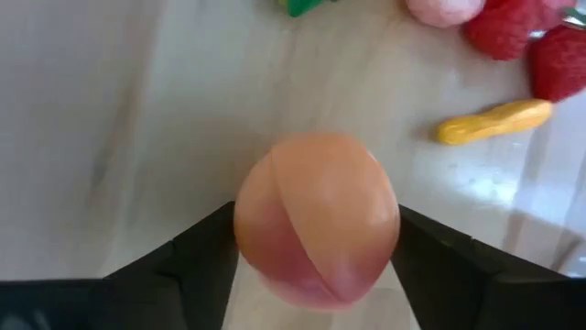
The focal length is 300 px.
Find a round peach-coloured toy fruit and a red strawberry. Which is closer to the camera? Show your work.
Round peach-coloured toy fruit: pixel (316, 214), depth ≈ 7.7 cm
Red strawberry: pixel (558, 50), depth ≈ 12.4 cm
Comparison: 7.7 < 12.4
Answer: round peach-coloured toy fruit
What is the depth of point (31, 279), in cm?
9.3
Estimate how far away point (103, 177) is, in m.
0.096
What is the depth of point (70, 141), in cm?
9.2
